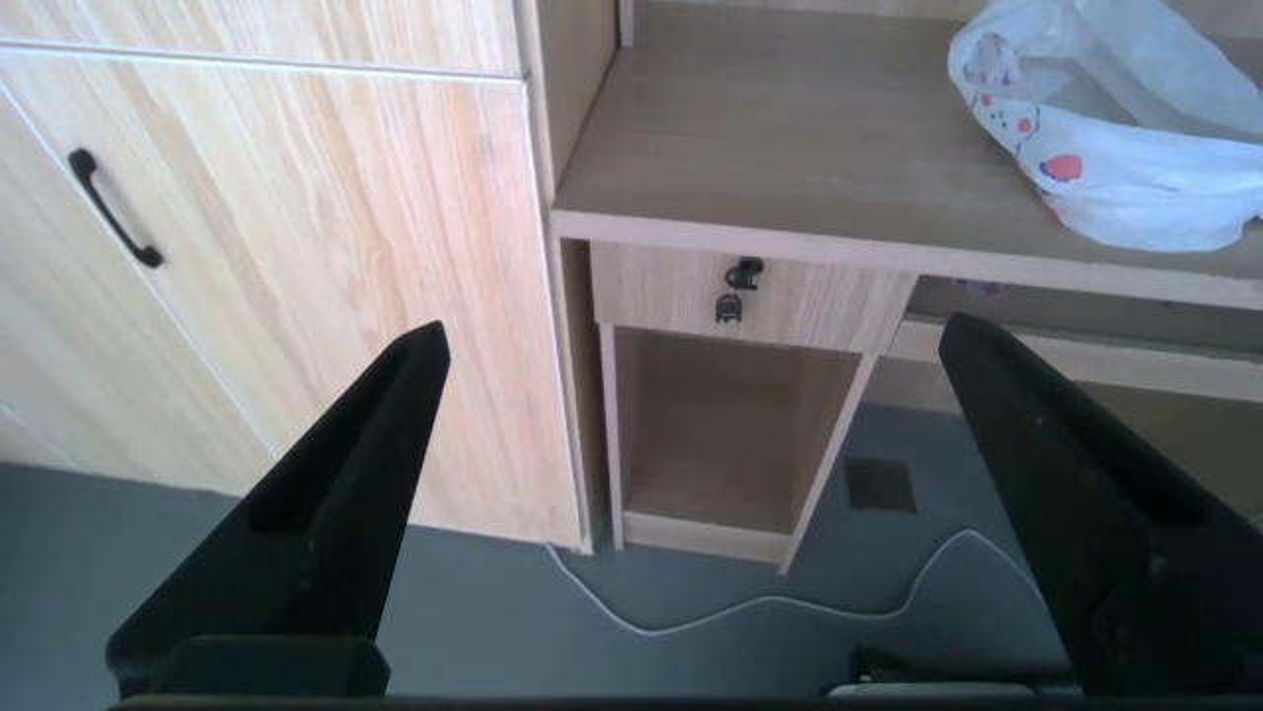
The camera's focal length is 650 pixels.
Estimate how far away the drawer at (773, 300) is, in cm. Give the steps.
True size ≈ 29.1 cm
Endpoints: (595, 283), (903, 313)
Apparent size = √((903 - 595)² + (313 - 283)²) = 309 px
Distance from the camera = focal length · true size / apparent size = 650 · 29.1 / 309 = 61.2 cm
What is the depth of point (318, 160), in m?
0.56
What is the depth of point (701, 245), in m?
0.56
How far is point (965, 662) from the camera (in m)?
1.00
